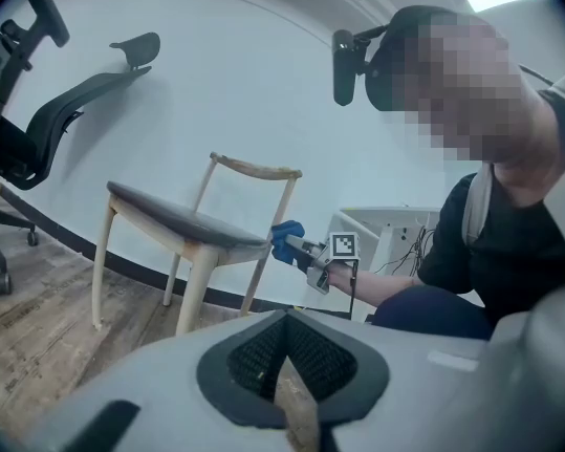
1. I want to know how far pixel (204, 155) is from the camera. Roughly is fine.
Pixel (204, 155) sits about 69cm away.
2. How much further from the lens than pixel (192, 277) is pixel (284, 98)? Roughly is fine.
63cm more distance.
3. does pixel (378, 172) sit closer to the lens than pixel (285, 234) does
no
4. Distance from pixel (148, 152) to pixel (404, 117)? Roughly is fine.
The distance is about 236cm.
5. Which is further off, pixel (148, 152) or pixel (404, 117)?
The farther one is pixel (404, 117).
